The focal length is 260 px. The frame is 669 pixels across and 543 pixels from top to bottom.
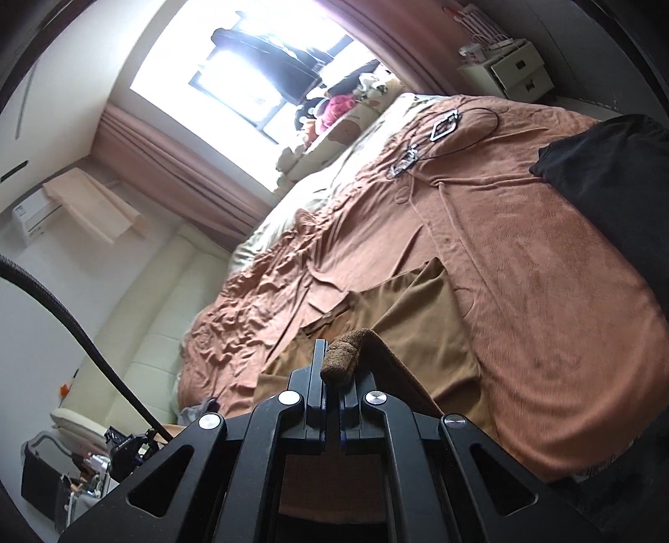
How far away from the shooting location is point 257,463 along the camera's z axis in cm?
5.3

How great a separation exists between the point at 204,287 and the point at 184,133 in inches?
42.98

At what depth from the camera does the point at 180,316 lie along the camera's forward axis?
53.77 inches

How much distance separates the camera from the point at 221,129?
1706 mm

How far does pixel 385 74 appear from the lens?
1.308m

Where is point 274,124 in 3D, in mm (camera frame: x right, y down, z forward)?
(-531, -1567, 2215)

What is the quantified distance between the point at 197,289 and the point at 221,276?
227 millimetres

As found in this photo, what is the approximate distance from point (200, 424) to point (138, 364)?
1.366 metres

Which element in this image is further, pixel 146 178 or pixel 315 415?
pixel 146 178

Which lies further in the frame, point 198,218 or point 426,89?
point 198,218

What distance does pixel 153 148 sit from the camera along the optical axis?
4.455ft

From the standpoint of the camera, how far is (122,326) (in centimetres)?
109.6

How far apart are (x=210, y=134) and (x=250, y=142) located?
1.572ft

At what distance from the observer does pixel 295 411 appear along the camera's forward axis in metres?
0.079

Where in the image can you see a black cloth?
[606, 179]

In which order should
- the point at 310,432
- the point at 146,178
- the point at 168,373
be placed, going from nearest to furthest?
the point at 310,432 < the point at 168,373 < the point at 146,178

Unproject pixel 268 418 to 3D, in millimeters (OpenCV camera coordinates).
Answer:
(-18, 40, 71)

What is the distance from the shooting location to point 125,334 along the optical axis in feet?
3.533
